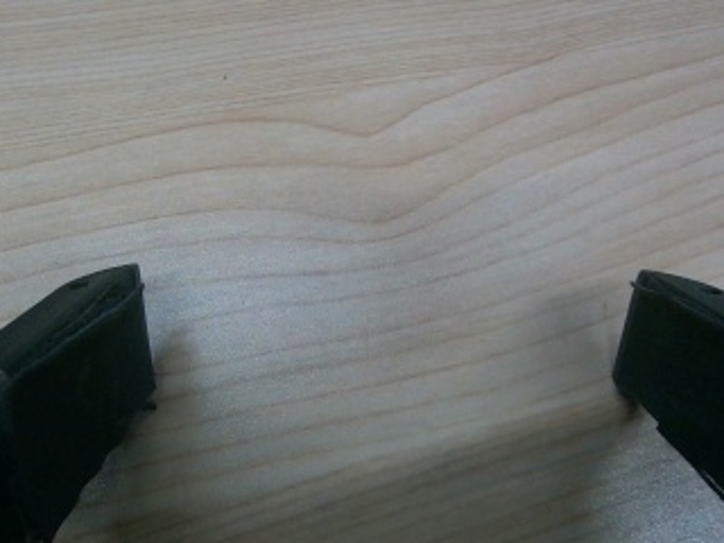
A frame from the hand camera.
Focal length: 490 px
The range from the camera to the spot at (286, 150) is 5 in.
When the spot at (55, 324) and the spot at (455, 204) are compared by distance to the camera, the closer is the spot at (55, 324).
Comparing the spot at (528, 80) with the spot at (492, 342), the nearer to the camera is the spot at (492, 342).
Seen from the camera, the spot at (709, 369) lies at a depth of 3 in.
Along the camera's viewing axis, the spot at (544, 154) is 5 in out.
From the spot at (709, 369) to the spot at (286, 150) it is 4 in.
